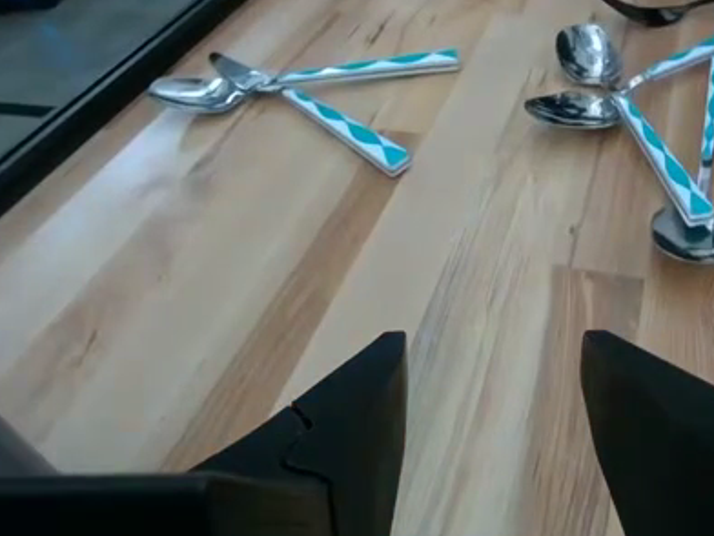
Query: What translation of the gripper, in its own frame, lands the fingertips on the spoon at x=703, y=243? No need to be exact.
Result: right: 0.10 meters / down: 0.02 meters / forward: 0.13 meters
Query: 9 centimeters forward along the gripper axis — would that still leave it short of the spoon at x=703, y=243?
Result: yes
